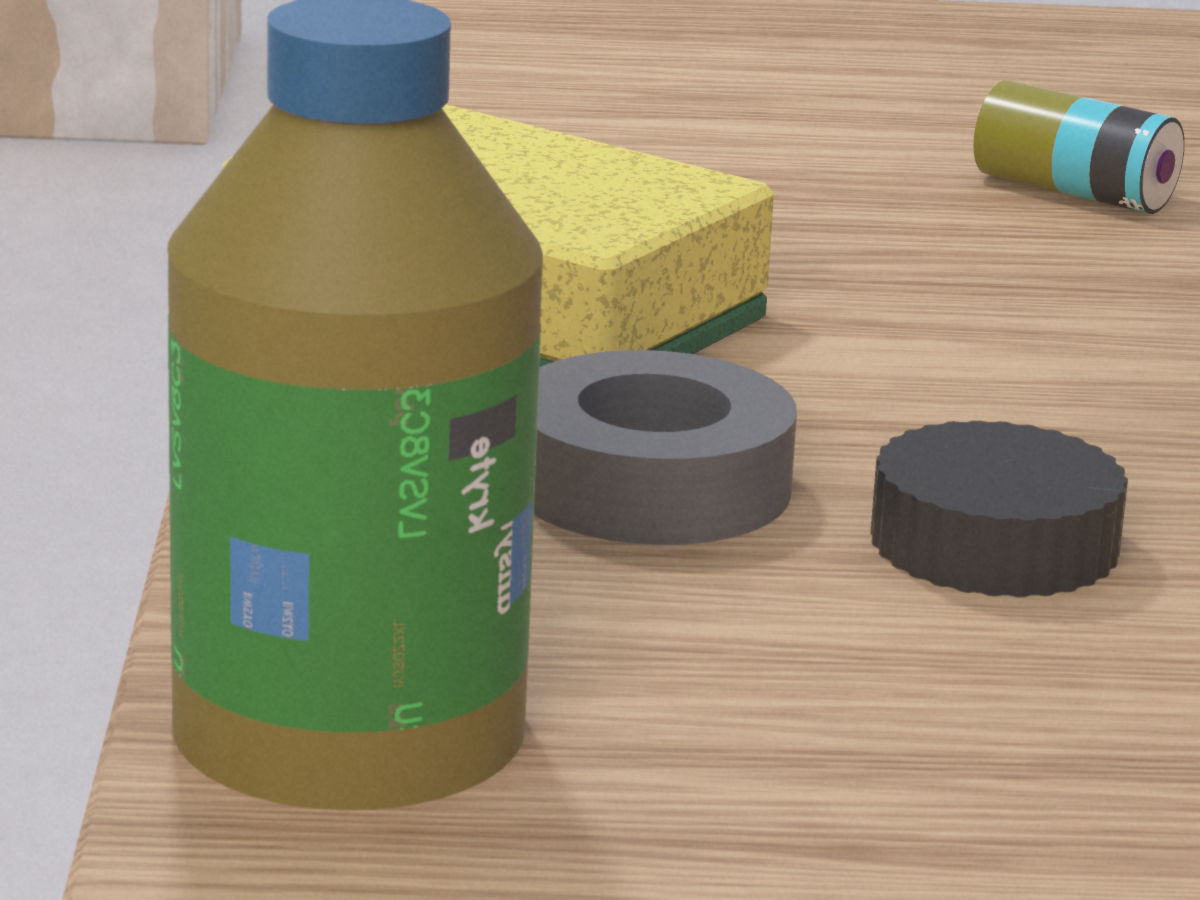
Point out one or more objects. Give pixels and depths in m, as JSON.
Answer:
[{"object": "battery", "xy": [1079, 146], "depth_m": 0.870}]

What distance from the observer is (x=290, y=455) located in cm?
54.0

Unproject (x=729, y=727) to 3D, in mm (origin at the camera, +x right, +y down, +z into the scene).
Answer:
(23, 50, 598)

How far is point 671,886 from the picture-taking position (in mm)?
546

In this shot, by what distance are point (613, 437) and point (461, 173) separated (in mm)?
136

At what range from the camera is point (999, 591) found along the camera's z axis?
65.3 centimetres

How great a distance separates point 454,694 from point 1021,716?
0.111m

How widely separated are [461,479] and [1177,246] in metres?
0.354

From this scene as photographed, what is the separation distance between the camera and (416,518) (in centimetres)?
54.5

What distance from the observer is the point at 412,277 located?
53.2cm

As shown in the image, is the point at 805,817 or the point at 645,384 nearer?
the point at 805,817

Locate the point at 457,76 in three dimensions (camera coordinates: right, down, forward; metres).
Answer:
(-0.041, -0.109, 0.964)

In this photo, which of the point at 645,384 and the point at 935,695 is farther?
the point at 645,384

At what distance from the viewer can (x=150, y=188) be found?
2.945 m

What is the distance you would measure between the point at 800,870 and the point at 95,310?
2162 mm

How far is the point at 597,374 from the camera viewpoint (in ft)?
2.303

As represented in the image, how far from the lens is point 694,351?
76.6 centimetres

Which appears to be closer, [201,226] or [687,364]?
[201,226]
